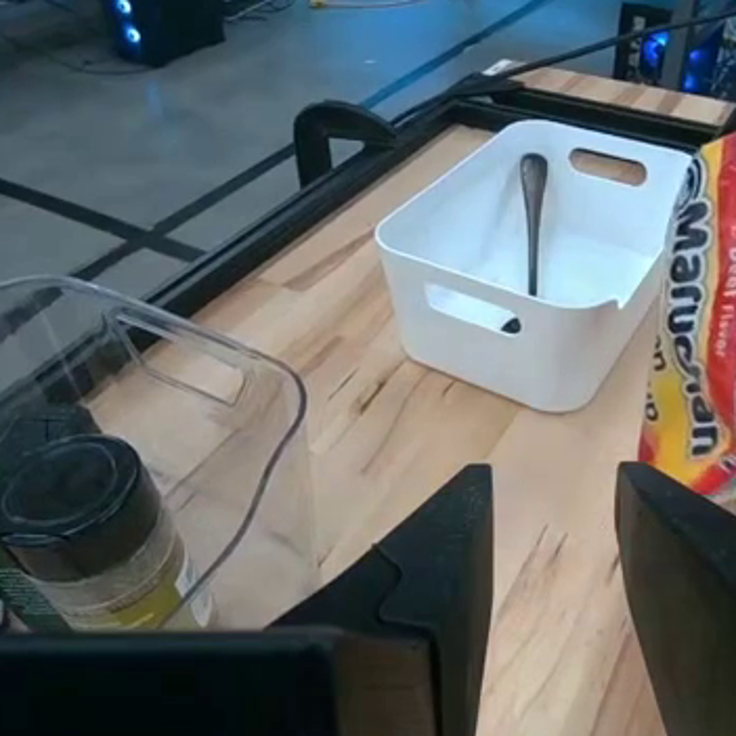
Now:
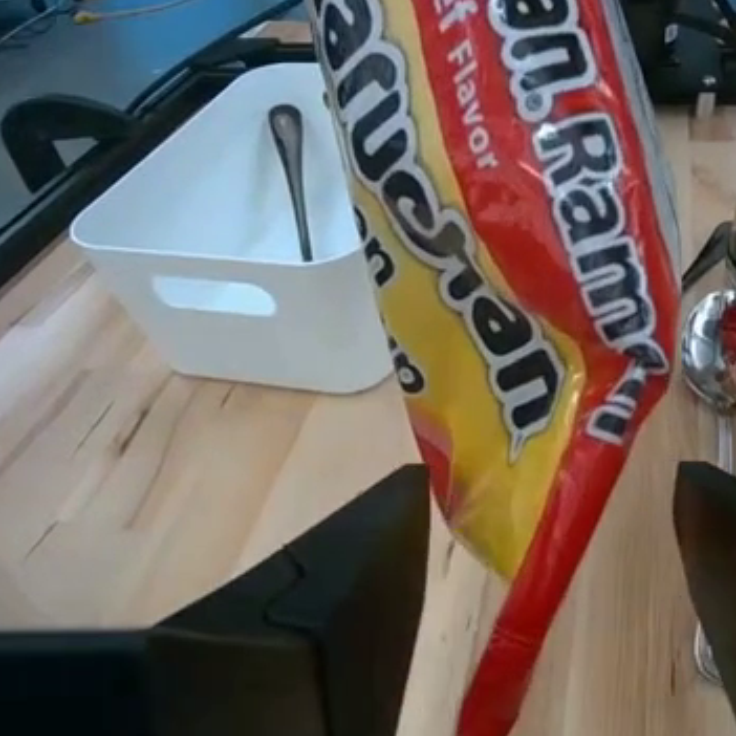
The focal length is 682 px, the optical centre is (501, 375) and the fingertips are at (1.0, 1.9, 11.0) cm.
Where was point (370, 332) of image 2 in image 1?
[579, 369]
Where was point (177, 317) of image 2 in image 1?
[435, 318]
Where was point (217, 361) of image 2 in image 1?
[453, 360]
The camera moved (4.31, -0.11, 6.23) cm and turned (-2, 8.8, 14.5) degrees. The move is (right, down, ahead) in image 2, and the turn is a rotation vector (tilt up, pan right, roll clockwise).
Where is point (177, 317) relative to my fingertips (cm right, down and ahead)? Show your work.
Same point in image 1: (435, 318)
Lens distortion: small
Corrected for the turn = (435, 318) rotated by (2, -8.8, -14.5) degrees = (312, 325)
Shift in x = 312 − 177 = 135 px
Pixels from centre = 312 − 501 = -189 px
Depth = (focal length × move right − pixels from centre × move ahead) ÷ shift = (682 × 4.31 − (-189) × 6.23) ÷ 135 = (2939.42 − (-1177.47)) ÷ 135 = 4116.89 ÷ 135 = 30.5 cm
Right of the camera = (x − centre x) × depth ÷ focal length = (177 − 501) × 30.5 ÷ 682 = -14.5 cm
Down from the camera = (y − centre y) × depth ÷ focal length = (317 − 375) × 30.5 ÷ 682 = -2.6 cm
Offset = (right, down, depth) − fingertips = (-14.5, -2.6, 30.5) − (1.0, 1.9, 11.0) = (-15.5, -4.5, 19.5) cm
Between the fingers? no
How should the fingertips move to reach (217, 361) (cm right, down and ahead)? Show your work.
Same point in image 1: (453, 360)
Lens distortion: small
Corrected for the turn = (453, 360) rotated by (2, -8.8, -14.5) degrees = (341, 362)
Shift in x = 341 − 217 = 124 px
Pixels from centre = 341 − 501 = -160 px
Depth = (focal length × move right − pixels from centre × move ahead) ÷ shift = (682 × 4.31 − (-160) × 6.23) ÷ 124 = (2939.42 − (-996.8)) ÷ 124 = 3936.22 ÷ 124 = 31.7 cm
Right of the camera = (x − centre x) × depth ÷ focal length = (217 − 501) × 31.7 ÷ 682 = -13.2 cm
Down from the camera = (y − centre y) × depth ÷ focal length = (361 − 375) × 31.7 ÷ 682 = -0.7 cm
Offset = (right, down, depth) − fingertips = (-13.2, -0.7, 31.7) − (1.0, 1.9, 11.0) = (-14.2, -2.6, 20.7) cm
Between the fingers? no
